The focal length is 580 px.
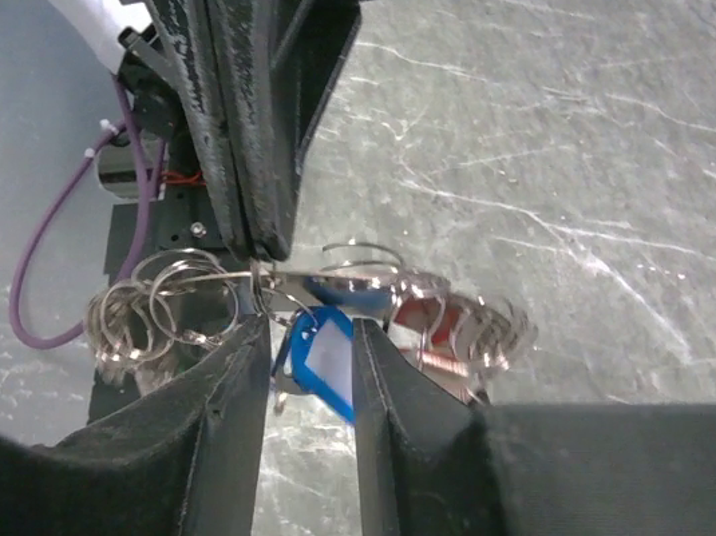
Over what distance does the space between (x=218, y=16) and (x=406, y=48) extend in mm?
484

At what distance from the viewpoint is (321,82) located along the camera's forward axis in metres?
0.144

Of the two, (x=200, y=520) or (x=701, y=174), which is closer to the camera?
(x=200, y=520)

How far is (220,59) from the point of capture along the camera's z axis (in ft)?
0.350

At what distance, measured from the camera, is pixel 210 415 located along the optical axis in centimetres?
8.3

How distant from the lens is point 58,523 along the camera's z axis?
0.140 feet

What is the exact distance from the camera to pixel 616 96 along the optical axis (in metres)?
0.518

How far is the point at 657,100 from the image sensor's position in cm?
51.5

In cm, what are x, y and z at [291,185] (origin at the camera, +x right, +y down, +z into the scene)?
(-1.5, -1.8, 12.5)

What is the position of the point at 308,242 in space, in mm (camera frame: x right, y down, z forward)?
(-41, -21, 472)

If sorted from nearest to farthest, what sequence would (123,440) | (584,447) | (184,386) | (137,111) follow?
1. (584,447)
2. (123,440)
3. (184,386)
4. (137,111)

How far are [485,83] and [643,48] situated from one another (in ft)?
0.497

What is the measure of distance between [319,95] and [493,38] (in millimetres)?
470

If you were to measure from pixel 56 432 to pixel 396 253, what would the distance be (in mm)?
286

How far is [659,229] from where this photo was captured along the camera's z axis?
463mm

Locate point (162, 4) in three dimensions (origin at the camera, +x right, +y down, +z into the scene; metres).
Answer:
(-0.036, -0.049, 0.105)

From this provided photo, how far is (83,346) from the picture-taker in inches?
17.19

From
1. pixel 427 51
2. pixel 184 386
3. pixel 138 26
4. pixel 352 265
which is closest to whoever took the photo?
pixel 184 386

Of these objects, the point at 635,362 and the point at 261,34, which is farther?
the point at 635,362

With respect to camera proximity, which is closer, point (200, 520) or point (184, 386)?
point (200, 520)

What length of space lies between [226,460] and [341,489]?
325 millimetres

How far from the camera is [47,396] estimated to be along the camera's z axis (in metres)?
0.423

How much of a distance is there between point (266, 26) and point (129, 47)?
0.990ft
